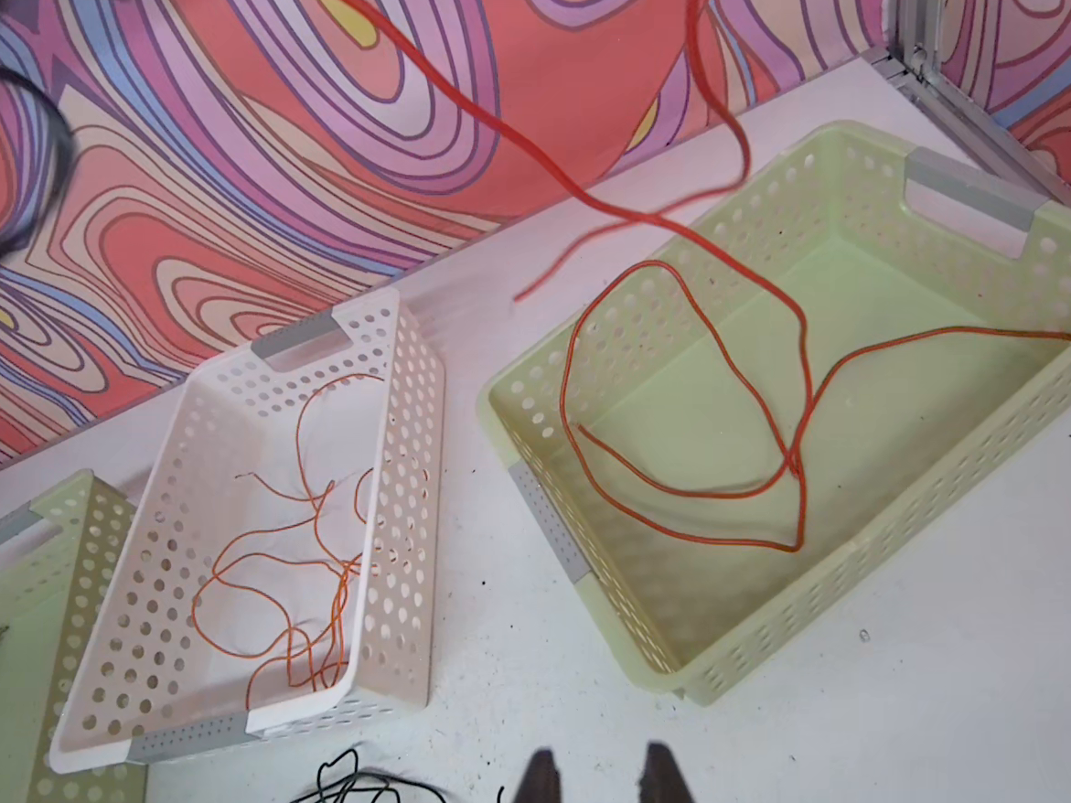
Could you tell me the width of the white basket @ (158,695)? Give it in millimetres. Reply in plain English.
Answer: 225 mm or so.
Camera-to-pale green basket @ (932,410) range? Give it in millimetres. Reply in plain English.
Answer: About 356 mm from the camera.
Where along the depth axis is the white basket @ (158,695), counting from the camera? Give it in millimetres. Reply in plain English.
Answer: It's about 416 mm away.
